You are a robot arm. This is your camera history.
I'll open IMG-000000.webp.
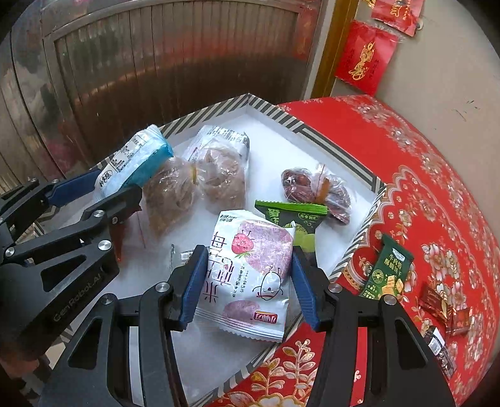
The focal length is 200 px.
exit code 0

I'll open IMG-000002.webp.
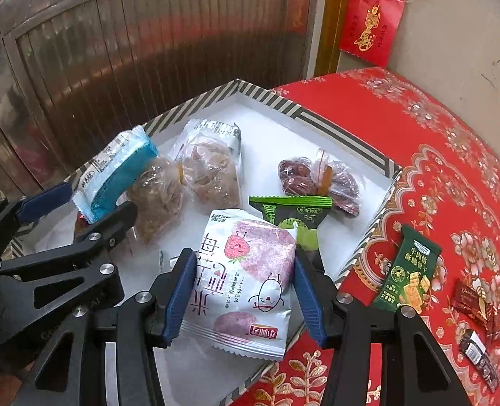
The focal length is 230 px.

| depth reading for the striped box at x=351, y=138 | 20.1 centimeters |
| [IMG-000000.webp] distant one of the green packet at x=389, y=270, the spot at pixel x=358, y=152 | the spot at pixel x=358, y=152 |
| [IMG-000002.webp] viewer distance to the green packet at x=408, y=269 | 14.9 centimeters |
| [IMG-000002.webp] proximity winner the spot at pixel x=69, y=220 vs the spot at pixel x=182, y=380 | the spot at pixel x=182, y=380 |
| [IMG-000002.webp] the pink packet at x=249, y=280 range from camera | 10.5 centimeters |
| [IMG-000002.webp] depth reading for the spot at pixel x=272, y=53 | 51.2 centimeters |
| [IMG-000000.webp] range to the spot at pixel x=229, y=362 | 10.8 centimeters |
